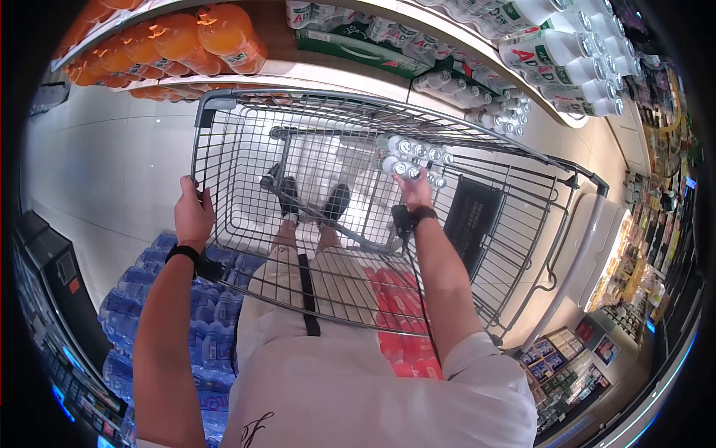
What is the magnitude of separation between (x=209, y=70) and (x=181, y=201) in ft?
1.360

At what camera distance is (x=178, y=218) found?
0.306 meters

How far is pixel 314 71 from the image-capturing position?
0.516 m

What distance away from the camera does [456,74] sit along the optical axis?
45.2 centimetres

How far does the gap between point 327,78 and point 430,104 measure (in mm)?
311

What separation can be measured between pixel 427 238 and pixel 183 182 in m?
0.465

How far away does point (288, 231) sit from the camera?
1.131 meters

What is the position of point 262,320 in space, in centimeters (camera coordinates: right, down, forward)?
(-20.6, 20.1, 41.3)

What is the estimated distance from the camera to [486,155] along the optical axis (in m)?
1.268

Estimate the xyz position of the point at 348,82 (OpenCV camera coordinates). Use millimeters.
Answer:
(-38, -385, 547)

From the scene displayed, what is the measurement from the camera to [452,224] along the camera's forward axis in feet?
2.029

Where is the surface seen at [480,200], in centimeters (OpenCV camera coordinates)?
(30.6, -5.8, 53.9)

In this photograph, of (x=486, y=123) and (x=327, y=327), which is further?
(x=486, y=123)

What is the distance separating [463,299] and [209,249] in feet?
3.955

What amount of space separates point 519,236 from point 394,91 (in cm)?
50.7

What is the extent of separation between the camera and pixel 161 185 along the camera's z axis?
3.386 ft

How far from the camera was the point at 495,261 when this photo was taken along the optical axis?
1.630 feet

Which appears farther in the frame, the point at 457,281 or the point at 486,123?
the point at 486,123

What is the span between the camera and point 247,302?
0.473 metres

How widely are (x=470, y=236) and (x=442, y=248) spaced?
0.197 m
